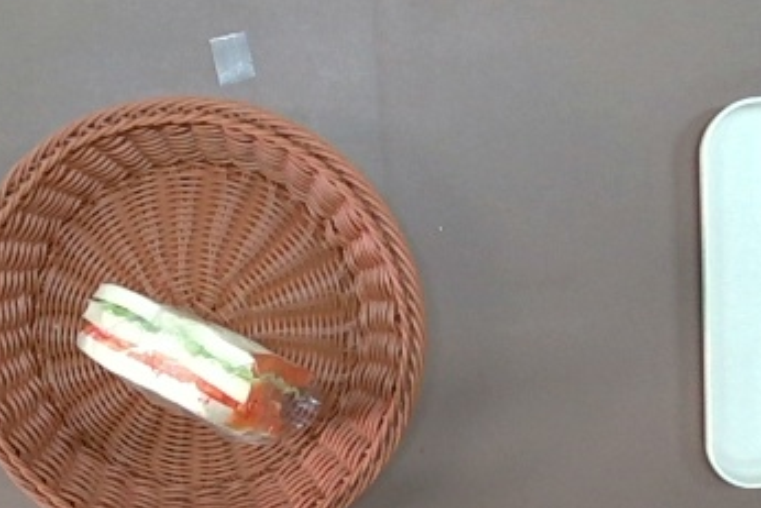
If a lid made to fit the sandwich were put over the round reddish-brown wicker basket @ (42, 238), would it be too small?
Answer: Yes.
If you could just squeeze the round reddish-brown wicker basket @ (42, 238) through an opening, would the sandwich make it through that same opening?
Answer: Yes.
